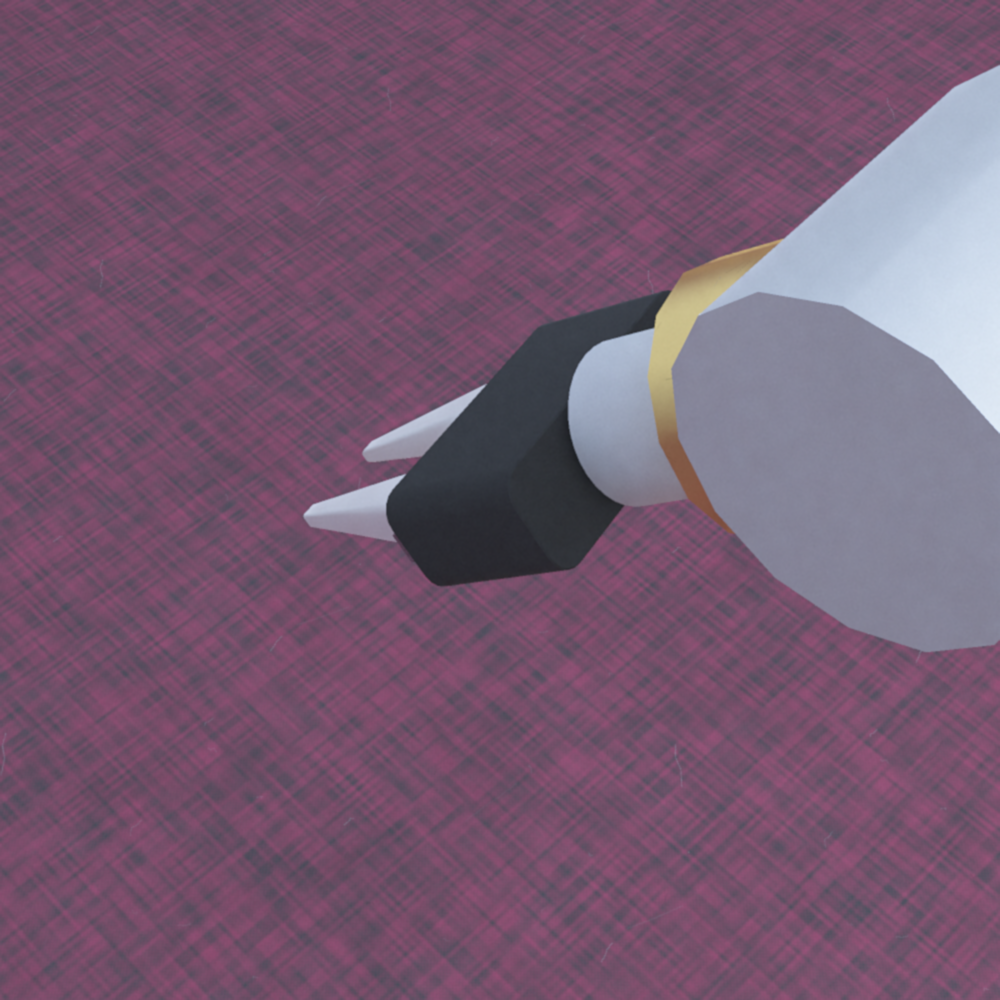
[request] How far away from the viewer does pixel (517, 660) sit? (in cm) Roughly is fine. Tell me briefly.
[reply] 100 cm, roughly.
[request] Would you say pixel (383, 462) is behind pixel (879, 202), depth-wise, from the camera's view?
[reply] yes
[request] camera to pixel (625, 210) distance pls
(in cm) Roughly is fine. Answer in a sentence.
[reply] It's 123 cm away.
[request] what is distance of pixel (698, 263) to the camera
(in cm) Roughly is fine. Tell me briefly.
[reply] Maybe 120 cm.
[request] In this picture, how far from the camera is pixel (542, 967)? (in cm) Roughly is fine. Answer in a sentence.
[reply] The depth is 89 cm.
